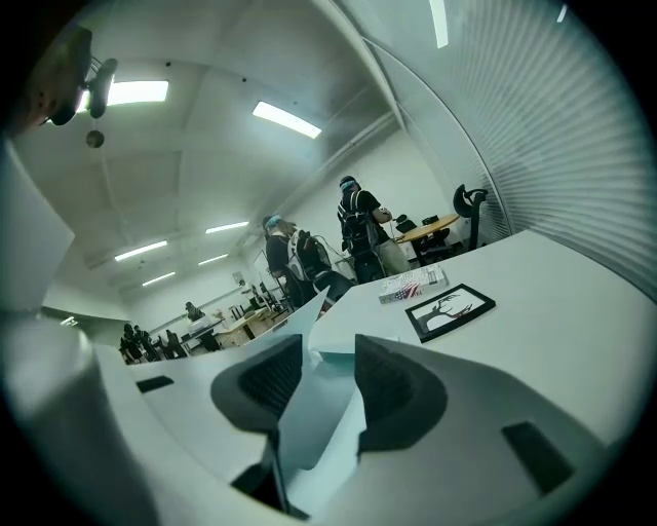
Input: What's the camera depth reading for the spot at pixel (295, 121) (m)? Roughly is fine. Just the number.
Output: 1.7
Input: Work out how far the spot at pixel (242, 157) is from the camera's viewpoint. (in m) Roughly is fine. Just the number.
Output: 2.6
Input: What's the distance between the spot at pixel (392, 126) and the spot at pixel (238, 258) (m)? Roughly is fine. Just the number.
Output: 7.0
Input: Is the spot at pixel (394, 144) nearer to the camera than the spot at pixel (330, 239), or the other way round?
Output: spot at pixel (394, 144)
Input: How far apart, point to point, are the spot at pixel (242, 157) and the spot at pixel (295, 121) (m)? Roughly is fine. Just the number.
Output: 1.6
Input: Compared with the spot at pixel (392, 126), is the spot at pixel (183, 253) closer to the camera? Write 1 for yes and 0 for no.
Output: 0
